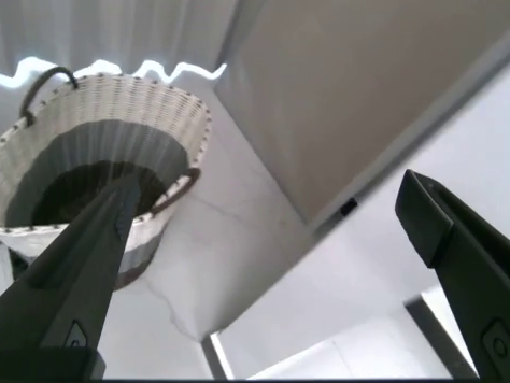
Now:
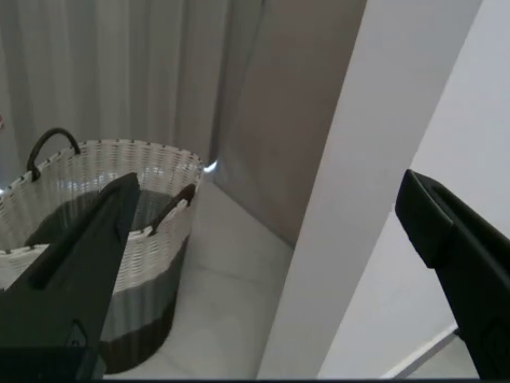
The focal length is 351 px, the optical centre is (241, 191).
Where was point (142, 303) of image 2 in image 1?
[134, 257]
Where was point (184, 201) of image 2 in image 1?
[186, 178]
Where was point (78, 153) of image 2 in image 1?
[76, 88]
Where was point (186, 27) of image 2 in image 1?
out of view
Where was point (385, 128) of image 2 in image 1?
[407, 254]
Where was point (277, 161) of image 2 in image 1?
[287, 96]
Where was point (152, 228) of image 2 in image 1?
[152, 214]
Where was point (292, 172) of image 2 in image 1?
[299, 113]
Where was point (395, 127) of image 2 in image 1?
[417, 260]
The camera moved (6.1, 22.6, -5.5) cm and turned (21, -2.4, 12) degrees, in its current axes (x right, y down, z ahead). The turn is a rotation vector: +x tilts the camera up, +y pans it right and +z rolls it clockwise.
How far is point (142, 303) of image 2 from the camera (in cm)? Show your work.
Same point in image 1: (134, 257)
Lens distortion: small
Without the rotation = (134, 257) rotated by (-21, 2.4, -12) degrees = (167, 429)
Parallax in y = 429 - 303 = 126 px
Pixels from centre = 429 - 191 = 238 px
Depth = (focal length * move down - pixels from centre * move ahead) / parallax = (351 * 22.6 - 238 * (-5.5)) / 126 = (7932.6 - (-1309)) / 126 = 9241.6 / 126 = 73.3 cm
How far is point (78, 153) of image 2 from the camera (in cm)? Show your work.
Same point in image 1: (76, 88)
Lens distortion: small
Without the rotation = (76, 88) rotated by (-21, 2.4, -12) degrees = (93, 253)
Parallax in y = 253 - 153 = 100 px
Pixels from centre = 253 - 191 = 62 px
Depth = (focal length * move down - pixels from centre * move ahead) / parallax = (351 * 22.6 - 62 * (-5.5)) / 100 = (7932.6 - (-341)) / 100 = 8273.6 / 100 = 82.7 cm
